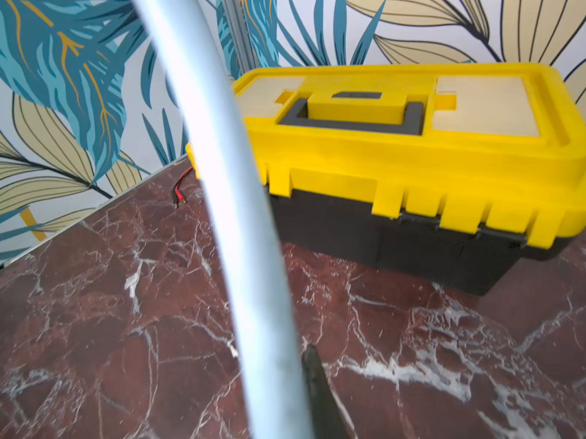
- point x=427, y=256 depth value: 0.256 metres
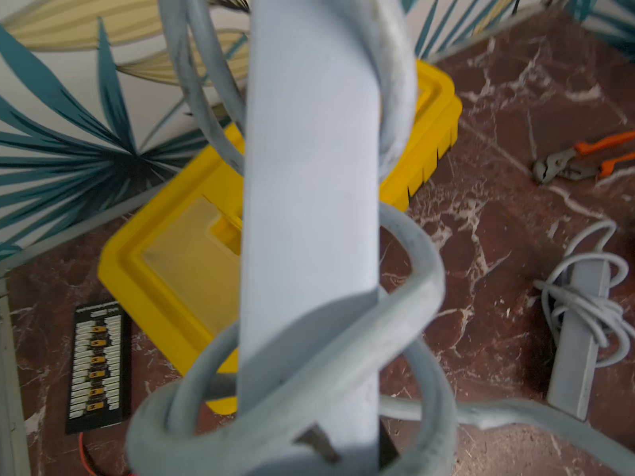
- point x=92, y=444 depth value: 0.311 metres
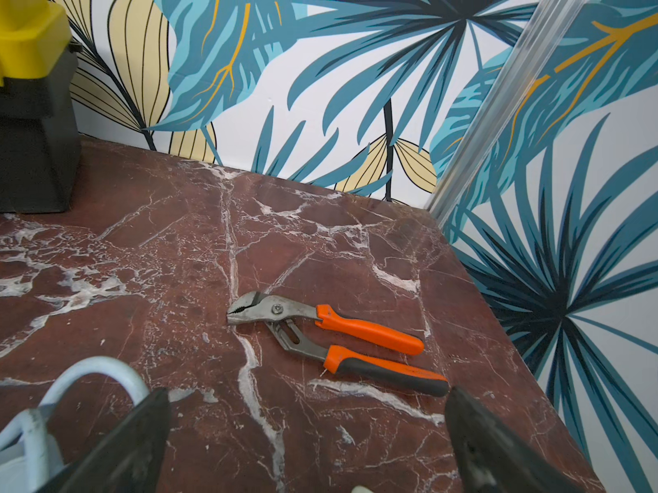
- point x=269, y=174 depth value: 0.503 metres
